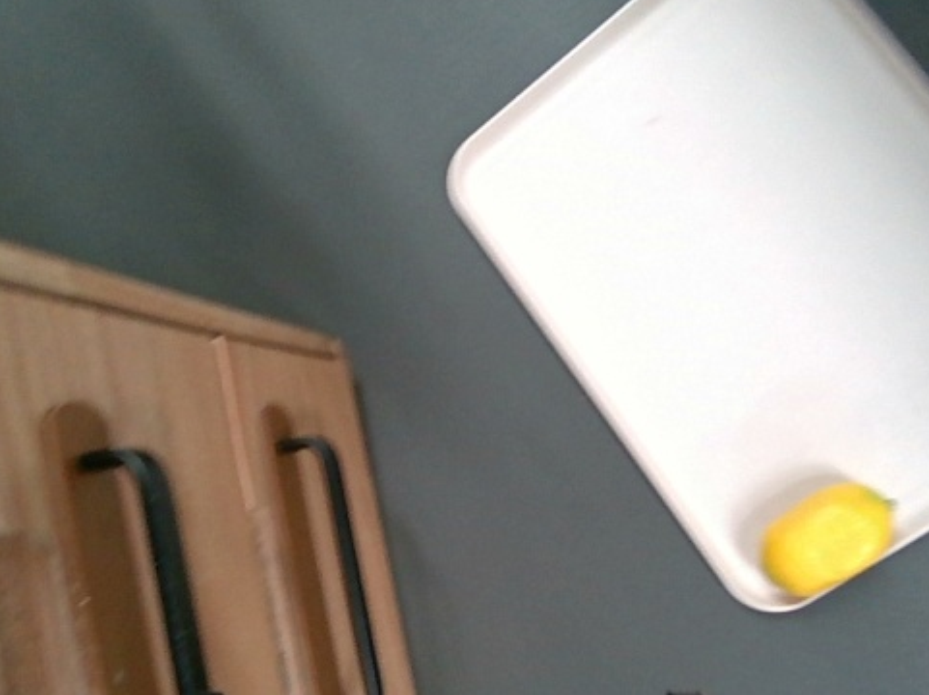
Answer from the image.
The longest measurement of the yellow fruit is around 8.2 centimeters.
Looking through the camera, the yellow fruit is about 43.2 centimeters away.
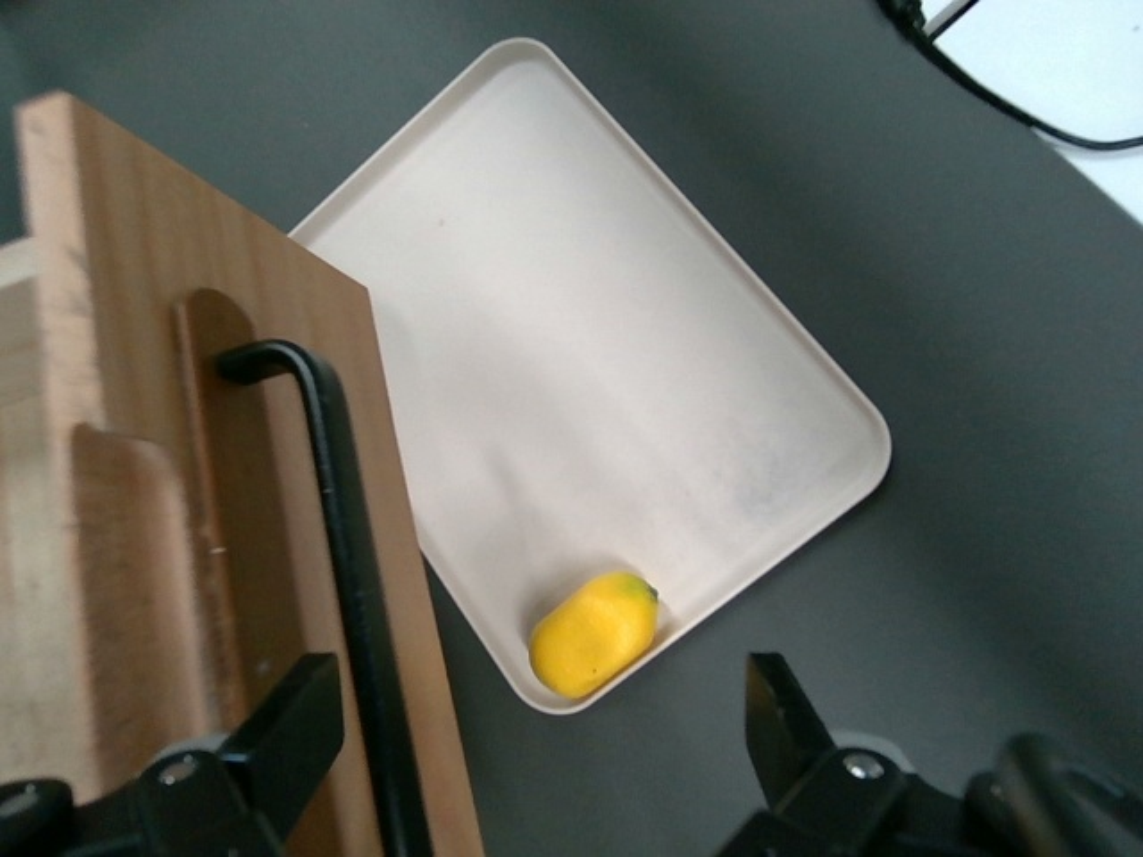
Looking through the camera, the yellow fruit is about 37.8 centimeters away.
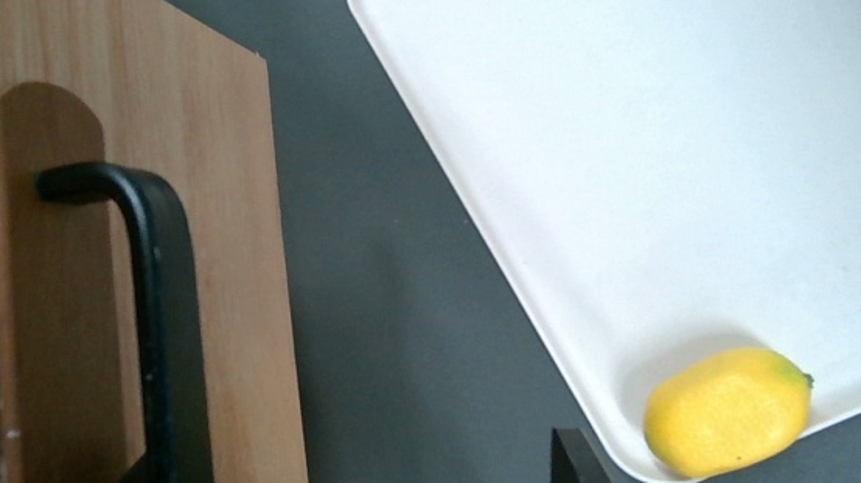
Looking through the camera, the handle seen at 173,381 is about 11.9 centimeters away.
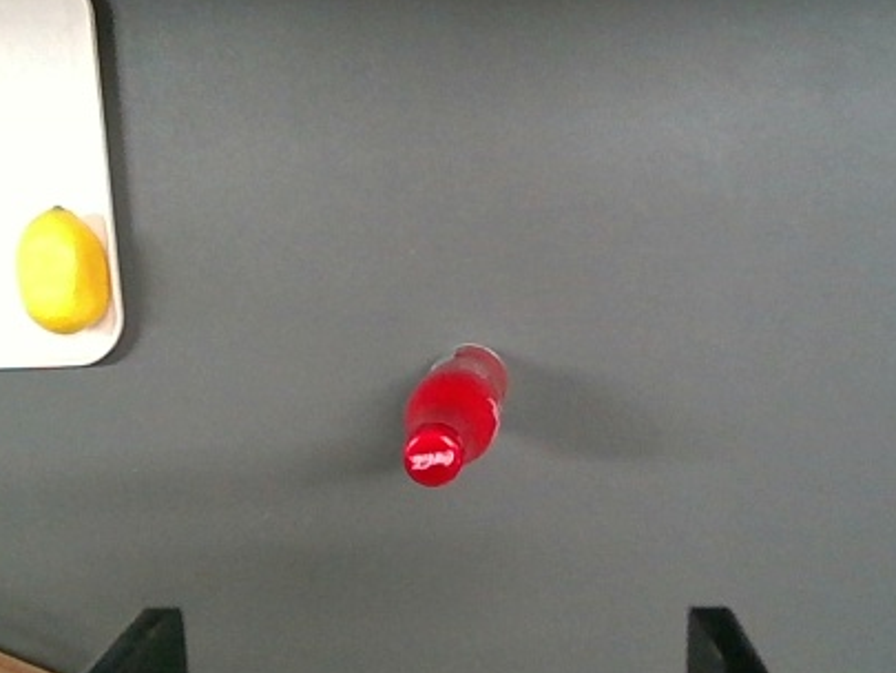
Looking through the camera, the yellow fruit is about 54.9 centimeters away.
